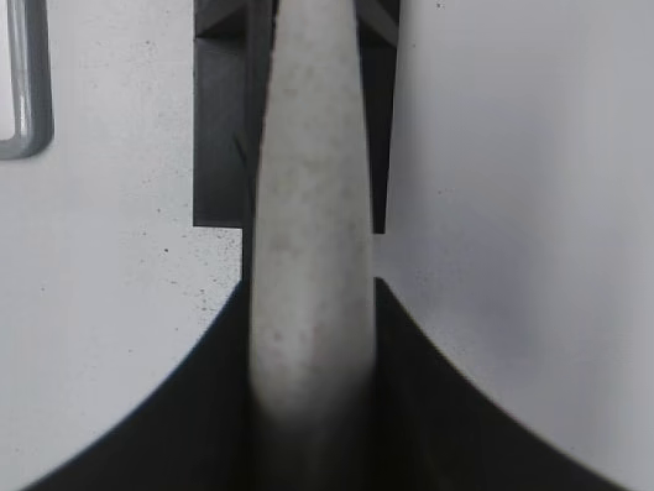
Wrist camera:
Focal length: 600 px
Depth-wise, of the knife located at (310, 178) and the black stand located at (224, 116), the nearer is the knife.
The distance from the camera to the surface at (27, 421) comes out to 27 centimetres.
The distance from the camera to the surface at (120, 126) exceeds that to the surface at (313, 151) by 16 centimetres.
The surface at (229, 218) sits 25 centimetres from the camera.
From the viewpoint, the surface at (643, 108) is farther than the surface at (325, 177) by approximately 17 centimetres.
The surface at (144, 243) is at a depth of 25 centimetres.
